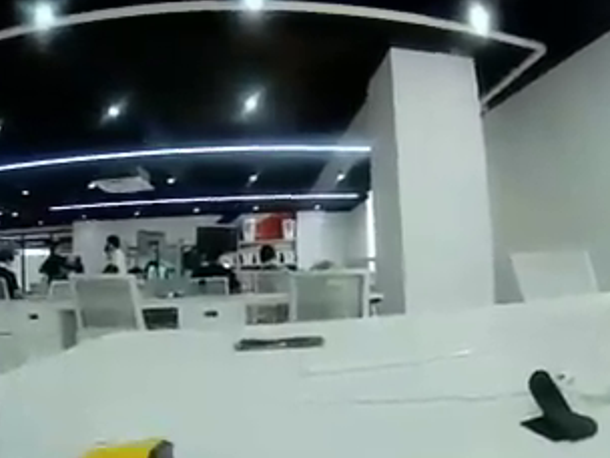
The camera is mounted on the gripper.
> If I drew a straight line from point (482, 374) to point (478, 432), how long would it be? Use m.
0.13 m
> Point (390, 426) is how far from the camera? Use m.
0.25 m
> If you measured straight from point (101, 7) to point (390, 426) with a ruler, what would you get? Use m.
3.32 m
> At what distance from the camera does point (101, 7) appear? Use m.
2.55 m
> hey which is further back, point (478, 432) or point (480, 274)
point (480, 274)
